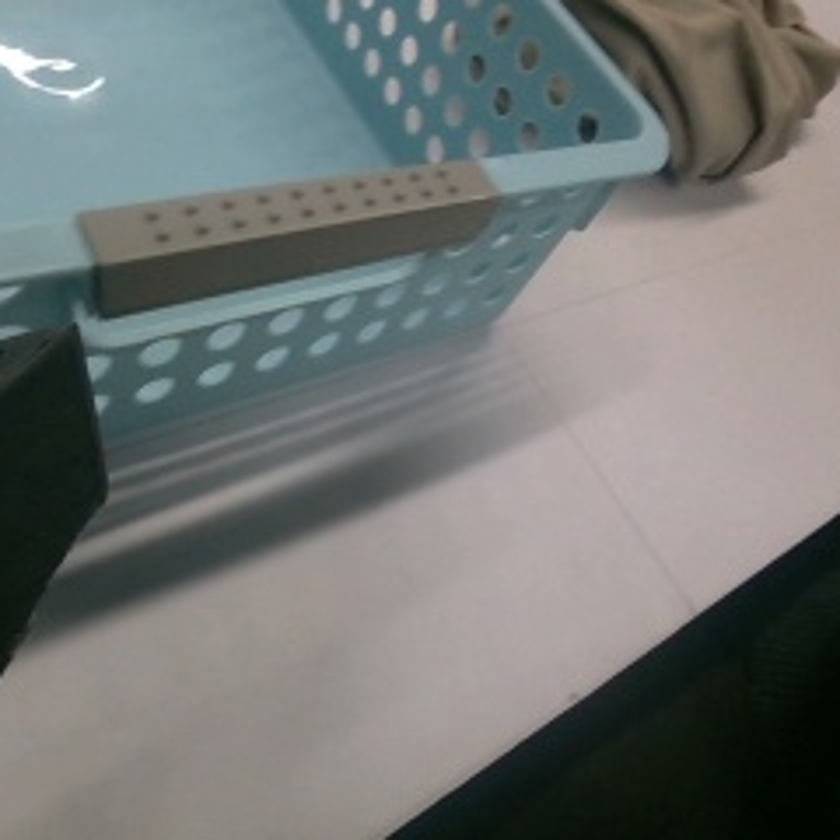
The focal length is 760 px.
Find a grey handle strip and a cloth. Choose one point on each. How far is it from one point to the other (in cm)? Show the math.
Grey handle strip: pixel (201, 246), depth ≈ 11.9 cm
Cloth: pixel (726, 61), depth ≈ 29.1 cm
Offset in the image plane ≈ 18.6 cm
Depth offset = 29.1 - 11.9 = 17.2 cm
Distance = √(offset in the image plane² + depth offset²) = √(18.6² + 17.2²) = 25.3 cm
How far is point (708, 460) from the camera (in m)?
0.253
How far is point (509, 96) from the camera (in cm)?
22.9
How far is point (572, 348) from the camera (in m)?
0.258
